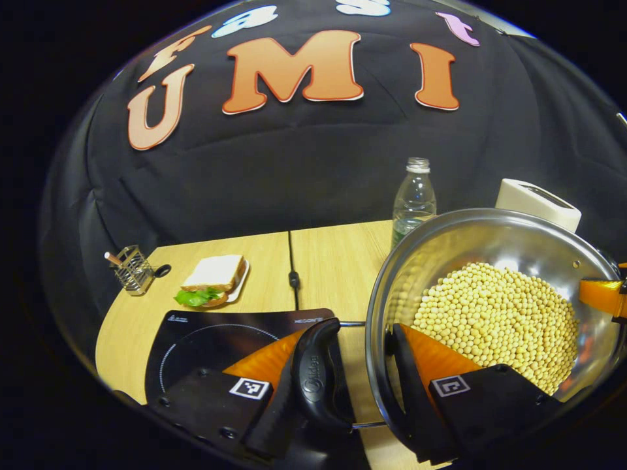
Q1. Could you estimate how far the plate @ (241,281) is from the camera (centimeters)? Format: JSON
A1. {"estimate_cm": 38.8}

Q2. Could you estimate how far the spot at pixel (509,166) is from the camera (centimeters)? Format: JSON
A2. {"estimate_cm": 44.4}

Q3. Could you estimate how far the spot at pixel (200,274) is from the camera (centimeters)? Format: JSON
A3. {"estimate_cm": 36.9}

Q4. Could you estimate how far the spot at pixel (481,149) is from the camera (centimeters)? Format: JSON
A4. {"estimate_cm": 43.0}

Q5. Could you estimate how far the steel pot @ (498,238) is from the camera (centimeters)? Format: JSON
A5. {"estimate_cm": 16.8}

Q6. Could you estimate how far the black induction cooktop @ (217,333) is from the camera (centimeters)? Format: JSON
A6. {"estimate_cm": 24.0}

